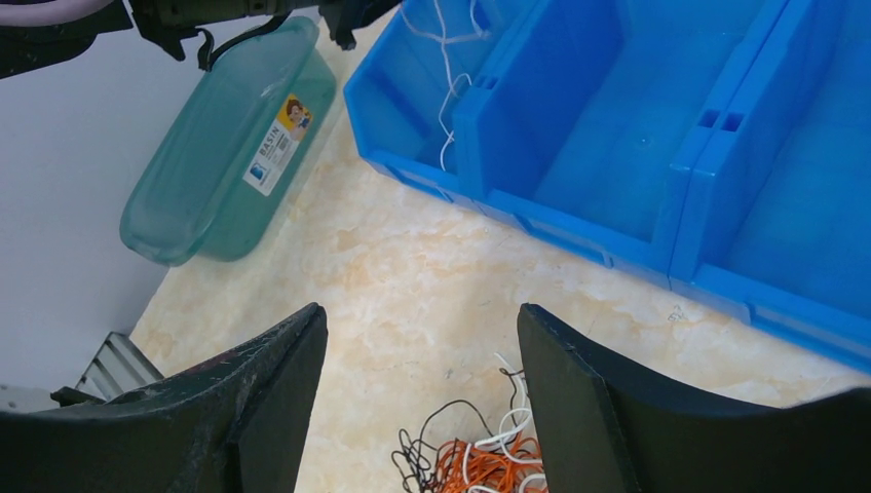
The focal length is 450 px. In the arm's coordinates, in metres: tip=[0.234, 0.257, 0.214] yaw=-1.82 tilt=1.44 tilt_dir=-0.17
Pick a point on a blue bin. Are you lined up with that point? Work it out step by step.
Blue bin: pixel (772, 254)
Going straight down, the gripper lands at: (576, 416)
Error right in the image ~ 0.139 m
Error up in the image ~ 0.083 m
Image right, in the arm's axes = (cos(yaw), sin(yaw)) = (cos(-1.82), sin(-1.82)) = (-0.247, -0.969)
Image up, in the arm's axes = (-sin(yaw), cos(yaw)) = (0.969, -0.247)
Move = error right * image right + error up * image up = 0.139 * (-0.247, -0.969) + 0.083 * (0.969, -0.247) = (0.046, -0.155) m
Goal = tip + move = (0.234, 0.257) + (0.046, -0.155) = (0.280, 0.102) m
Length of the move = sqrt(0.046**2 + (-0.155)**2) = 0.162 m
Lined up (within 0.02 m)? 0.162 >= 0.02, so no
